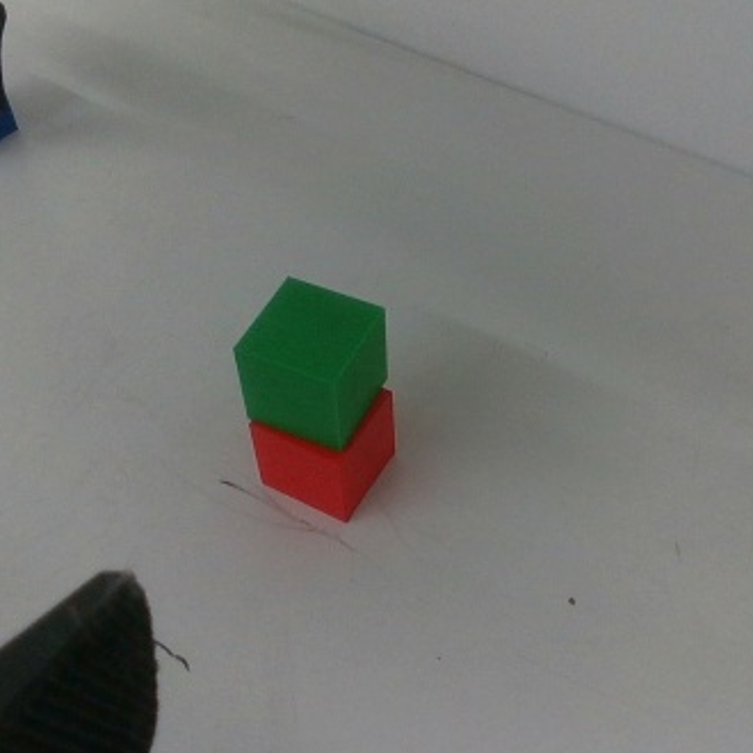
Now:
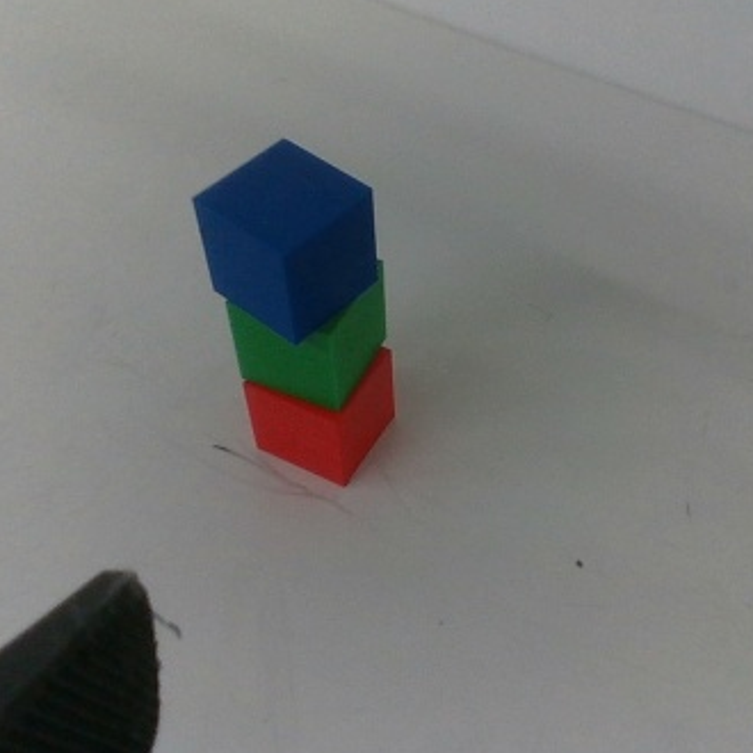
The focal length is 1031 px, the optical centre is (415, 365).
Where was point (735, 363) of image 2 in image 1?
[724, 403]
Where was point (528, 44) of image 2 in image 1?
[525, 84]
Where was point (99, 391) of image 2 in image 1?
[109, 426]
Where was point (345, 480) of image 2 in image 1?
[347, 516]
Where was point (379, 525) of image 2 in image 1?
[380, 561]
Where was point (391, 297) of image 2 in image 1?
[391, 339]
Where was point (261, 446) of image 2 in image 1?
[266, 482]
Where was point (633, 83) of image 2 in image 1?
[627, 124]
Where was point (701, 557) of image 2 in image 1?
[689, 594]
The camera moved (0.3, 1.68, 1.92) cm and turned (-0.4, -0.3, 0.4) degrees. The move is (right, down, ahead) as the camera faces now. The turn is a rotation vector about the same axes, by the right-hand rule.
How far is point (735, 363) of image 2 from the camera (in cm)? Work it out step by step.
In image 1: (724, 403)
Lens distortion: small
With the camera's turn undone = (724, 403) rotated by (0.4, 0.3, -0.4) degrees = (730, 394)
Shift in y = 394 - 363 = 31 px
Pixels from centre = 394 - 365 = 29 px
Depth = (focal length × move down - pixels from centre × move ahead) / shift = (1031 × 1.68 - 29 × 1.92) / 31 = (1732.08 - 55.68) / 31 = 1676.4 / 31 = 54.1 cm
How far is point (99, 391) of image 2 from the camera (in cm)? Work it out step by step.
In image 1: (109, 426)
Lens distortion: small
With the camera's turn undone = (109, 426) rotated by (0.4, 0.3, -0.4) degrees = (115, 421)
Shift in y = 421 - 391 = 30 px
Pixels from centre = 421 - 365 = 56 px
Depth = (focal length × move down - pixels from centre × move ahead) / shift = (1031 × 1.68 - 56 × 1.92) / 30 = (1732.08 - 107.52) / 30 = 1624.56 / 30 = 54.2 cm
